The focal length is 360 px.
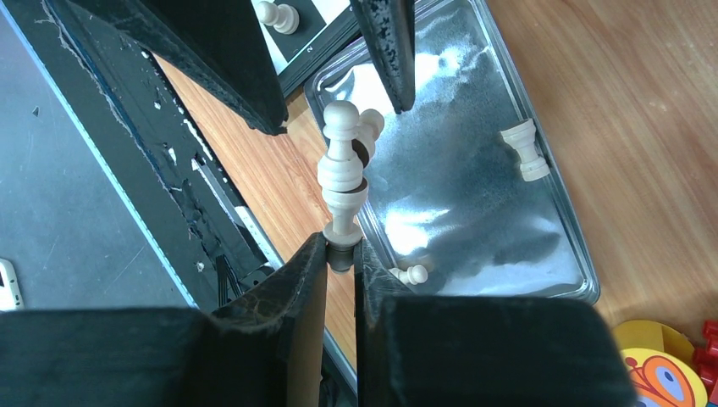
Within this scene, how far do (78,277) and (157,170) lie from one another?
0.216 metres

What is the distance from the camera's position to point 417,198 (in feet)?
0.776

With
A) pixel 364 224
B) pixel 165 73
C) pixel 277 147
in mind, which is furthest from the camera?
pixel 165 73

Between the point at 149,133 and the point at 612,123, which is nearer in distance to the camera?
the point at 612,123

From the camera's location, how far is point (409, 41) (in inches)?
3.48

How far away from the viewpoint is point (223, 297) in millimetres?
325

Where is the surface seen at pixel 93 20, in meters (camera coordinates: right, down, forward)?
(-0.237, -0.163, 0.325)

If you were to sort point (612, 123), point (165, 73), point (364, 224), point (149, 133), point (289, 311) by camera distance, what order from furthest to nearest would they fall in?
point (149, 133) → point (165, 73) → point (364, 224) → point (612, 123) → point (289, 311)

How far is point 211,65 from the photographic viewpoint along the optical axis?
88 mm

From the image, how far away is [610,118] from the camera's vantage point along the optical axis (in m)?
0.185

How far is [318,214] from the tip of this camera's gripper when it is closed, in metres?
0.126

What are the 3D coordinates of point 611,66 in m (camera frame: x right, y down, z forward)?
(0.128, -0.068, 0.180)

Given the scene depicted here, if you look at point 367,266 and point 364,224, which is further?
point 364,224

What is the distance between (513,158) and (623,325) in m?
0.111

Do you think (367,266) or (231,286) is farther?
(231,286)

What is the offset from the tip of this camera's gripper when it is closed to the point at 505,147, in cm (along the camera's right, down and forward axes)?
(9.2, -4.8, 5.7)

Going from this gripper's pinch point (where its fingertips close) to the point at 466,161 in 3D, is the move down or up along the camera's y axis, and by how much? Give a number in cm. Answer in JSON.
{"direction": "up", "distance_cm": 4.2}

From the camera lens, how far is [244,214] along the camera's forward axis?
0.305 meters

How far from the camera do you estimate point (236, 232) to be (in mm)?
312

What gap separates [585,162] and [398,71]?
155 mm

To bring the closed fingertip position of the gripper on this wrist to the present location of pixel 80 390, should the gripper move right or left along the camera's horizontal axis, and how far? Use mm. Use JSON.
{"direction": "left", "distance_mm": 17}

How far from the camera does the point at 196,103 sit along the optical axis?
296mm

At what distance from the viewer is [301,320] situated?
75 millimetres

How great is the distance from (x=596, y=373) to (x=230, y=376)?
0.038 metres

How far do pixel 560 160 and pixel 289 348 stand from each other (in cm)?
19.1

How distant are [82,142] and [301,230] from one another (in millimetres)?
265

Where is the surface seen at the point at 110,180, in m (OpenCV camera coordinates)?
(-0.247, -0.021, 0.363)
